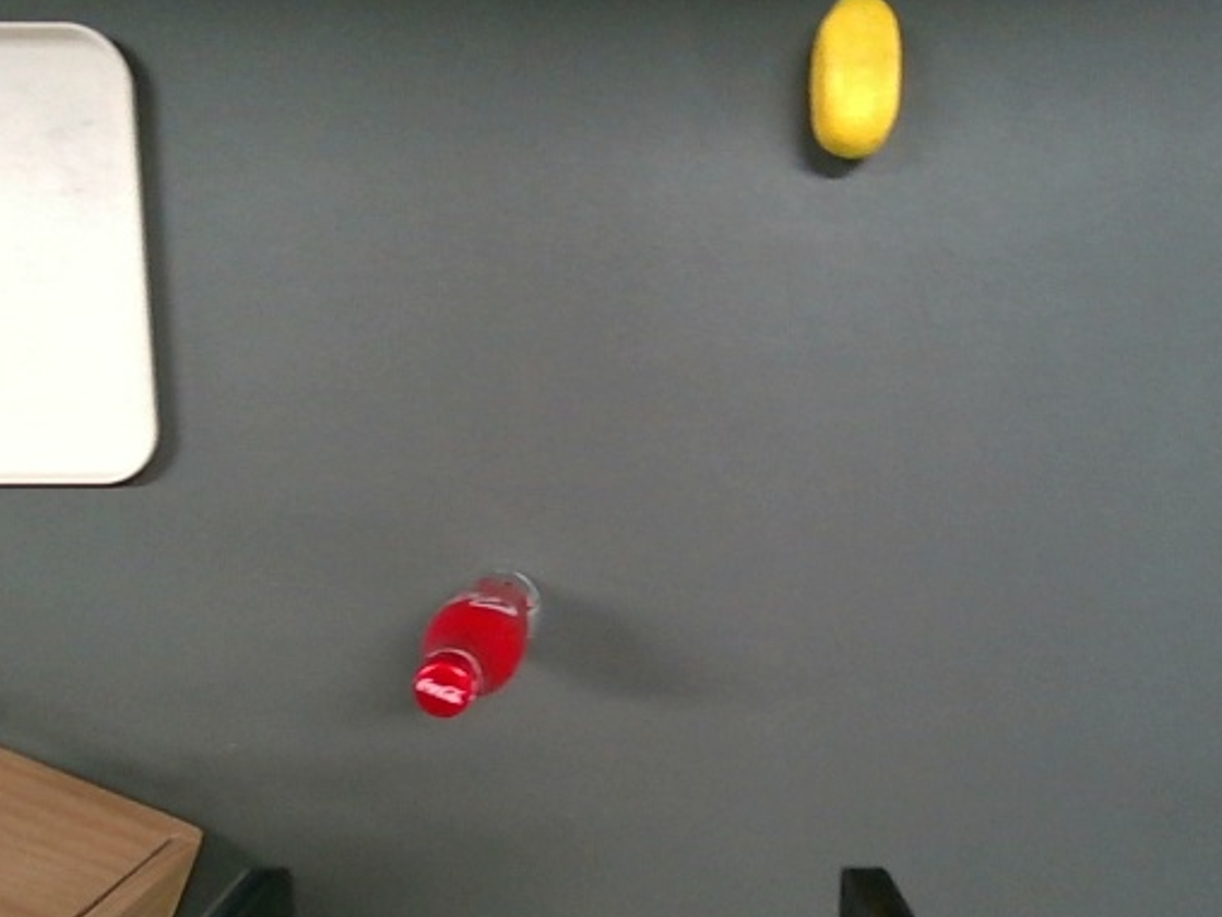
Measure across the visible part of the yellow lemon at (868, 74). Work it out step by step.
Real size ≈ 4.8 cm
Edges: (811, 74), (900, 74)
Size in pixels = 900 - 811 = 89 px
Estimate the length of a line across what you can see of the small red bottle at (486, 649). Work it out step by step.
Real size ≈ 5.0 cm
Edges: (431, 622), (517, 665)
Size in pixels = √((517 - 431)² + (665 - 622)²) = 96 px
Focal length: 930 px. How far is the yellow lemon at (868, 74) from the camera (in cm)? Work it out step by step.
Distance = focal length · real size / size in pixels = 930 · 4.8 / 89 = 50.2 cm
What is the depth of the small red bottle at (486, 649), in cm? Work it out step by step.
Distance = focal length · real size / size in pixels = 930 · 5.0 / 96 = 48.4 cm
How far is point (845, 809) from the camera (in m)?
0.624
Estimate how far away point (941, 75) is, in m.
0.552
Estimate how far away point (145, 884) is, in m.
0.548
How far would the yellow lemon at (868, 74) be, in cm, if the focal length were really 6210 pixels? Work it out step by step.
Distance = focal length · real size / size in pixels = 6210 · 4.8 / 89 = 334.9 cm
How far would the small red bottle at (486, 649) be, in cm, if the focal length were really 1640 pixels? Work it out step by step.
Distance = focal length · real size / size in pixels = 1640 · 5.0 / 96 = 85.4 cm
